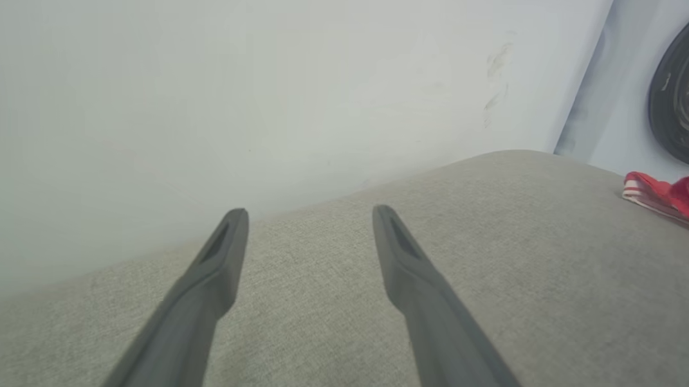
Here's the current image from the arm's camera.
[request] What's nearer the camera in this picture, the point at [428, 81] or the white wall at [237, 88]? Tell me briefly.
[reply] Going with the white wall at [237, 88].
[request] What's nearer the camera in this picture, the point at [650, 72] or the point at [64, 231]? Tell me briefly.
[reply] Going with the point at [64, 231].
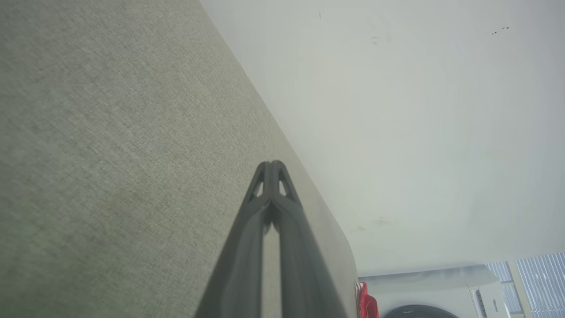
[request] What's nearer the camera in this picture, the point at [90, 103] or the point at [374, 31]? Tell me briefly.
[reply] Going with the point at [90, 103].
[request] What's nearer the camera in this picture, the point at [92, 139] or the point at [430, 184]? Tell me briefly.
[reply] Going with the point at [92, 139].
